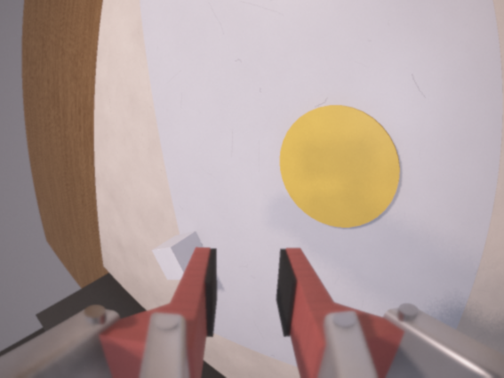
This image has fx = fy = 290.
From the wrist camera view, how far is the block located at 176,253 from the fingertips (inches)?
around 9.8 inches
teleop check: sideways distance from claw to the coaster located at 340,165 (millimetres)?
right: 77 millimetres
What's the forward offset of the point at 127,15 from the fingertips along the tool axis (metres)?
around 0.256 metres
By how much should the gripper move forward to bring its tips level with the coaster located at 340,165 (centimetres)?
around 13.0 centimetres
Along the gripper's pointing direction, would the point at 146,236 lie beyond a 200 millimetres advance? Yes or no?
yes
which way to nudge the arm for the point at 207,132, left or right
left
